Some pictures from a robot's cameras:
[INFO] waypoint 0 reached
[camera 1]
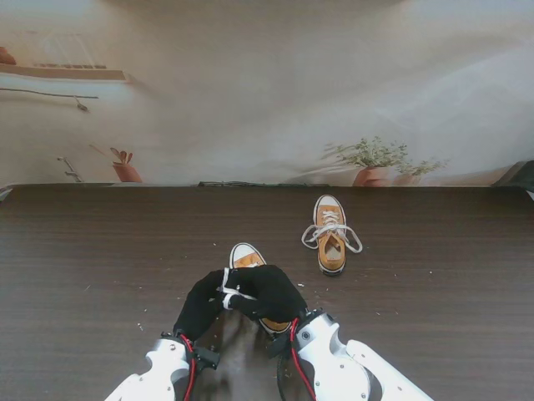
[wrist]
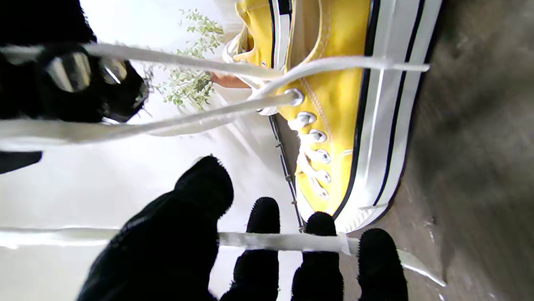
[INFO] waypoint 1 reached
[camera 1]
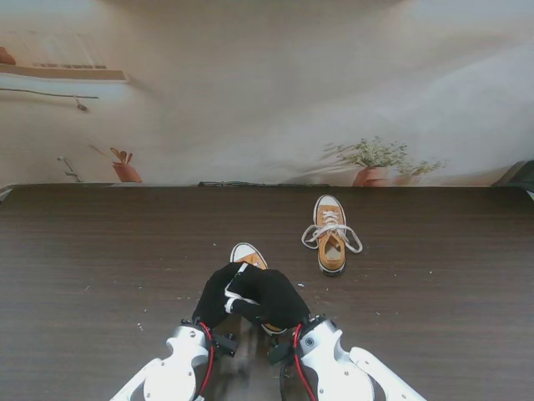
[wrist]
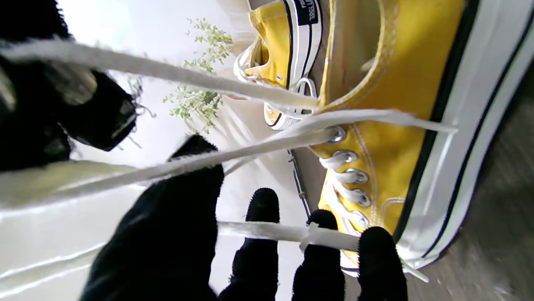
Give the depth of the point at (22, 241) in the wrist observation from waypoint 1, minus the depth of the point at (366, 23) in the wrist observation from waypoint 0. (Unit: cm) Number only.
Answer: 24.9
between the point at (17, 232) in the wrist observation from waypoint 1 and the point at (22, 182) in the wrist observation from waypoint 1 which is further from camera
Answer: point at (17, 232) in the wrist observation from waypoint 1
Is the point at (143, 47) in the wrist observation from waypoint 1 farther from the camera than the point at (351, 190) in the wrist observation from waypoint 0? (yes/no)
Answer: yes
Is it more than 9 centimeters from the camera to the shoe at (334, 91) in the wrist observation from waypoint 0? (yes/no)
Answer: yes
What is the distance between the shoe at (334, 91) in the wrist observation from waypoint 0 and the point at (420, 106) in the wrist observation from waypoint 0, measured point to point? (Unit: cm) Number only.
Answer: 5.0
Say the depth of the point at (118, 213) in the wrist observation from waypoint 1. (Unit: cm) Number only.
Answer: 40.7
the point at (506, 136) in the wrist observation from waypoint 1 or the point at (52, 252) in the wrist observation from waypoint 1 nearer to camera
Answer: point at (506, 136) in the wrist observation from waypoint 1
